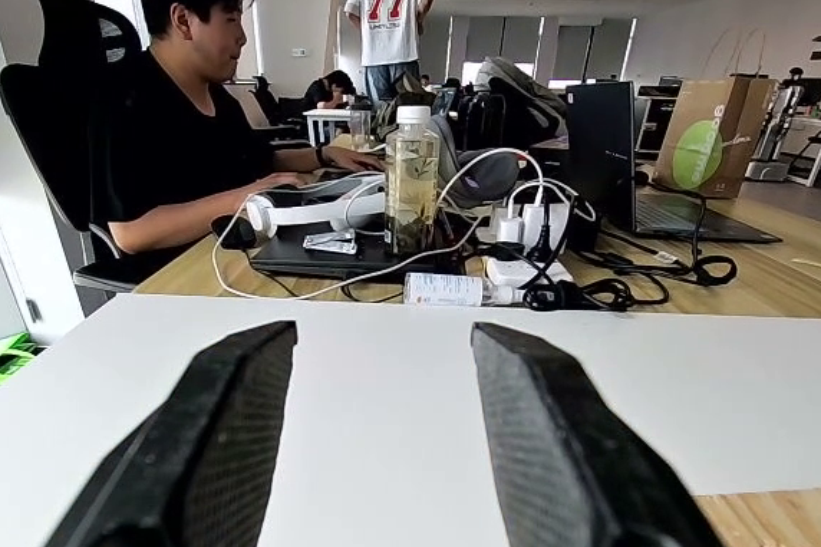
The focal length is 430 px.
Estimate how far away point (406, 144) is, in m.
0.522
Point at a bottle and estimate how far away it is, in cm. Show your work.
Pixel: (411, 167)
Edge pixels: (410, 253), (413, 107)
Span in the image = sqrt((413 - 410)**2 + (253 - 107)**2) = 146 px
Actual span ~ 17.4 cm
Depth = focal length * actual span / span in the image = 430 * 17.4 / 146 = 51.2 cm
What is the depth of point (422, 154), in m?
0.526
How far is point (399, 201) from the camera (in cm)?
55.3
